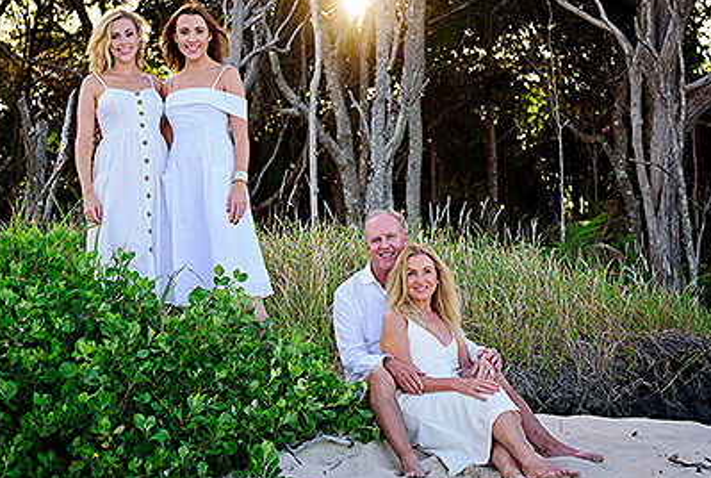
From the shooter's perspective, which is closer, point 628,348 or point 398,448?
point 398,448

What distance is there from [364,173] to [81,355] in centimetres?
1057

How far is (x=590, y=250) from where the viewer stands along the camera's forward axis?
1141 cm

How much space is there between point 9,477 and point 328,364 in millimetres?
2580

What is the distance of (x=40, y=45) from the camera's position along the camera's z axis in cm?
1739

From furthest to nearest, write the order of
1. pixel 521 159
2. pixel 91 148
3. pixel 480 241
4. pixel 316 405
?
1. pixel 521 159
2. pixel 480 241
3. pixel 91 148
4. pixel 316 405

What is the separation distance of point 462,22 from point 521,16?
3.40ft

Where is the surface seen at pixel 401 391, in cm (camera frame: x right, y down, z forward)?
(22, 71, 452)

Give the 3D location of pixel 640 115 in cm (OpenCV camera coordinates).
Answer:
(329, -143, 1076)

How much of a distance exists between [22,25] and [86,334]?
15.5 m

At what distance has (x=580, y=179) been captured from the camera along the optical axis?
20.2 m

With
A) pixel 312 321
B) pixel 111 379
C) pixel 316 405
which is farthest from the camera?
pixel 312 321

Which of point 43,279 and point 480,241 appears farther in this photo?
point 480,241

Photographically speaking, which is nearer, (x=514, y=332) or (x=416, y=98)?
(x=514, y=332)

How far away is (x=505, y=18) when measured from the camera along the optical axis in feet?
53.3

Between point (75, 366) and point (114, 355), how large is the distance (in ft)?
0.54

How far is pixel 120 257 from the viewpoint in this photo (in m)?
4.09

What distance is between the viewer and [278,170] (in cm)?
1611

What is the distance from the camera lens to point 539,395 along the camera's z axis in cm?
624

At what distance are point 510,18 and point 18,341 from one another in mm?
14137

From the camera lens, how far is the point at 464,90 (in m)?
17.8

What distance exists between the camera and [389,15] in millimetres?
9616

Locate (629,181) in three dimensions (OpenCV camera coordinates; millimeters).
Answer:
(4312, -915, 14725)
